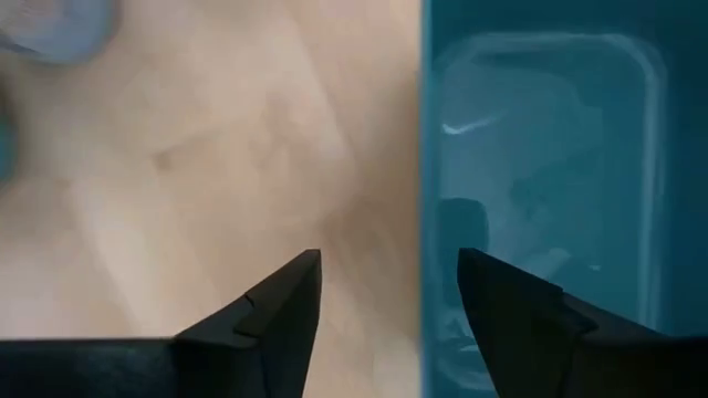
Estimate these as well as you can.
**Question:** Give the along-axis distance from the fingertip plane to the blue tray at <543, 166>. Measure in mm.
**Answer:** 73 mm.

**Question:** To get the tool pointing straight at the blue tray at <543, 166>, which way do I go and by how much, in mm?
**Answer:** Right by 81 mm, then up by 11 mm.

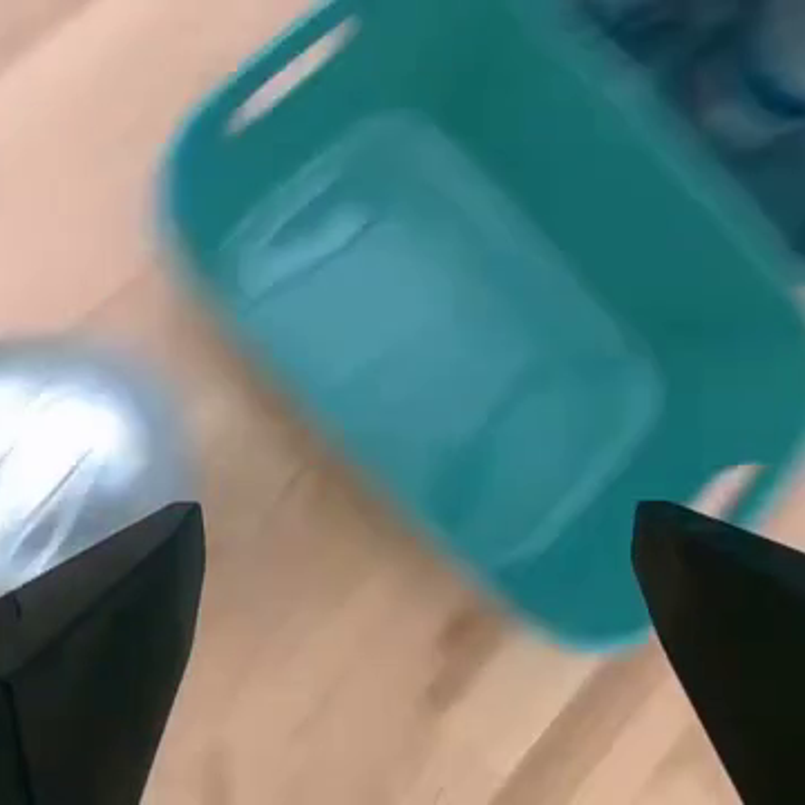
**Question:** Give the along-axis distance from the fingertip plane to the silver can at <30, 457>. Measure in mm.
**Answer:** 35 mm.

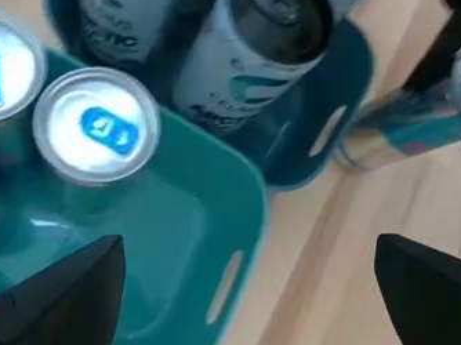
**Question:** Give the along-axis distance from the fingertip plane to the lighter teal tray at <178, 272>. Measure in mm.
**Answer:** 184 mm.

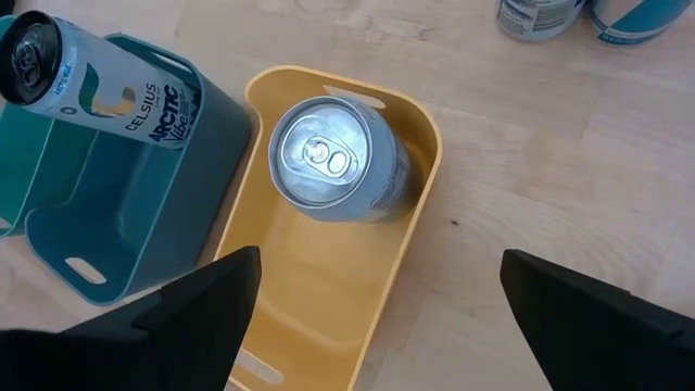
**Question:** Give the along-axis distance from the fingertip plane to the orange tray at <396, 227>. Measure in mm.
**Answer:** 153 mm.

